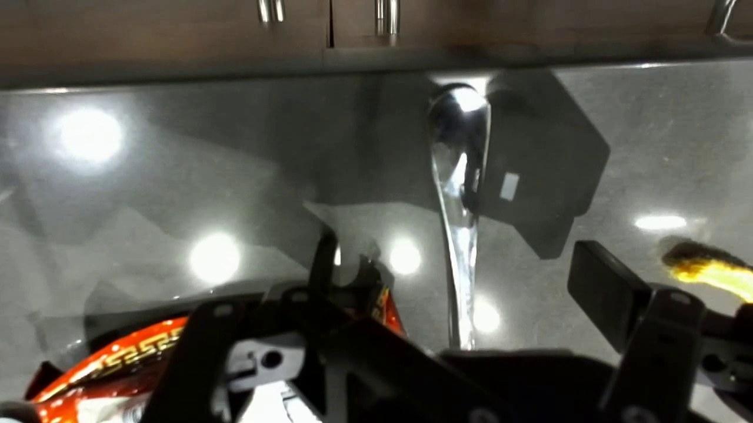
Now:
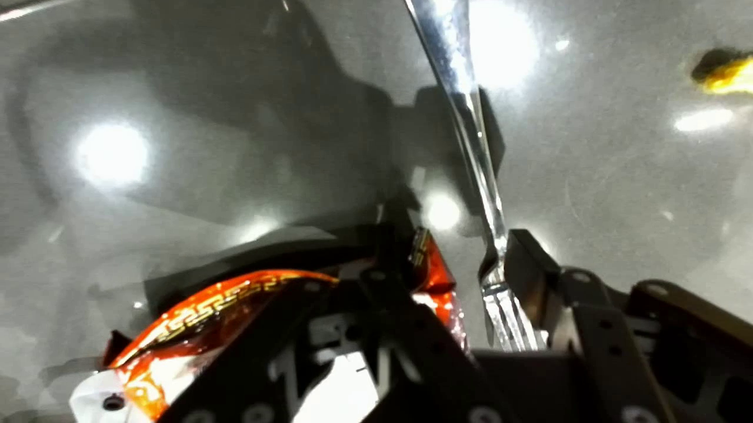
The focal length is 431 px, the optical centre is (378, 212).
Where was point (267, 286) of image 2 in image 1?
hidden
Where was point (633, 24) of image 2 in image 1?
[622, 205]
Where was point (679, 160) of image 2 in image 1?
hidden
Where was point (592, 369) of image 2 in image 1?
on the gripper
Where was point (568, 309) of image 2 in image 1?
on the gripper
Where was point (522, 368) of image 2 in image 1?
on the gripper
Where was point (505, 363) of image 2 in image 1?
on the gripper
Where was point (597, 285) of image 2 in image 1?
on the gripper
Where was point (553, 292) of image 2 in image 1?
on the gripper
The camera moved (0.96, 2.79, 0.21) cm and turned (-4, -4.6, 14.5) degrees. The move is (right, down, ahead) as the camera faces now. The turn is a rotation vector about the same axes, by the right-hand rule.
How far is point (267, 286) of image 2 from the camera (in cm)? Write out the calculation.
Match in image 1: hidden, so can't triangulate
Depth ≈ 16.4 cm
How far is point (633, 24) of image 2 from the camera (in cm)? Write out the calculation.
Match in image 1: (622, 205)
Lens distortion: small
Without the rotation = (622, 205) rotated by (4, 4.6, -14.5) degrees = (658, 105)
Parallax in y = 105 − 24 = 81 px
Pixels from centre = 105 − 212 = -107 px
Depth = (focal length × move down − pixels from centre × move ahead) ÷ parallax = (431 × 2.79 − (-107) × 0.21) ÷ 81 = (1202.49 − (-22.47)) ÷ 81 = 1224.96 ÷ 81 = 15.1 cm
